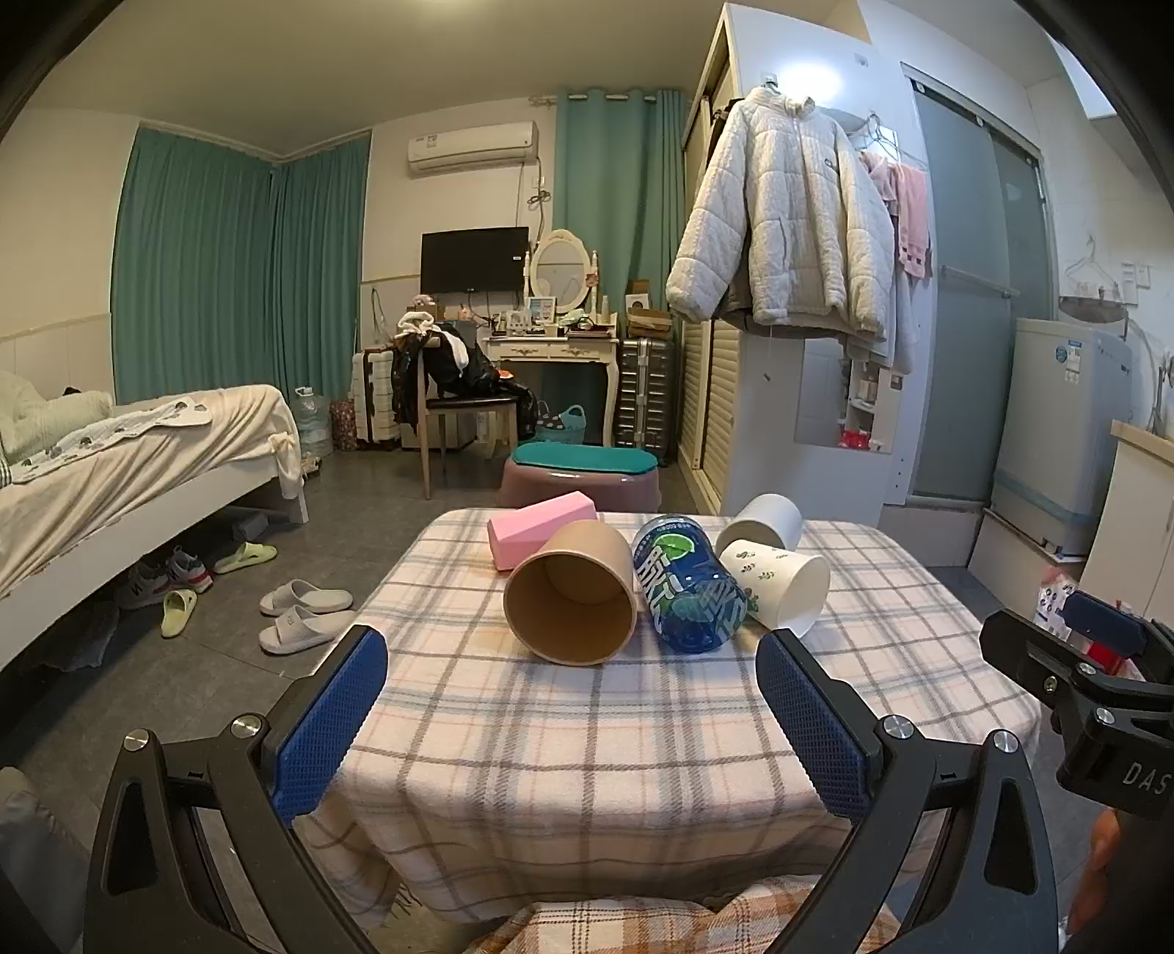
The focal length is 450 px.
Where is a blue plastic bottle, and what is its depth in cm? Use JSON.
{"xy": [687, 588], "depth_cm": 29.0}
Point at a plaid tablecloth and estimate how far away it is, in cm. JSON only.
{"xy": [588, 734], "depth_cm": 24.2}
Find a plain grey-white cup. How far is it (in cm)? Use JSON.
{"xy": [764, 520], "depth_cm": 37.3}
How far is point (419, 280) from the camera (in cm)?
271.6
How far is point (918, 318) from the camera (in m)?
1.10
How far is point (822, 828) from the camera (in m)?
0.19
